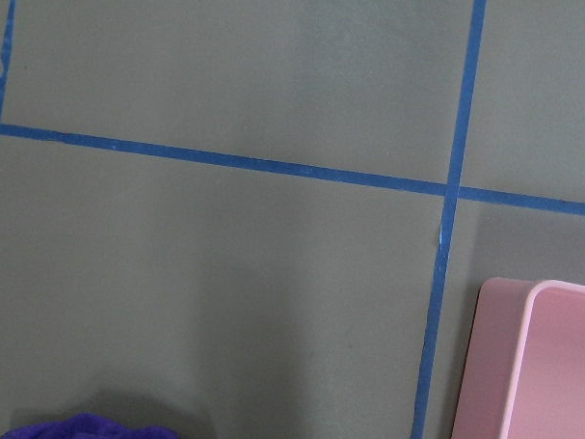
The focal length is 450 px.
> Estimate the true distance between point (90, 414) and point (465, 334). Report lengths in cm.
31.6 centimeters
> What's the z-distance of point (496, 184) from the camera? Report lengths in cm.
36.2 centimeters
> I'd like the distance from the camera to point (90, 414). Report lengths in cm.
37.0 centimeters
> I'd like the distance from the camera to point (100, 234). Report lengths in cm.
38.3 centimeters
> Compute the norm of the vector from point (343, 123) to point (429, 389). Report lengths in cm.
22.9 centimeters
> What's the straight distance from point (279, 84) over to point (100, 234)? Report lengths in cm.
19.9 centimeters
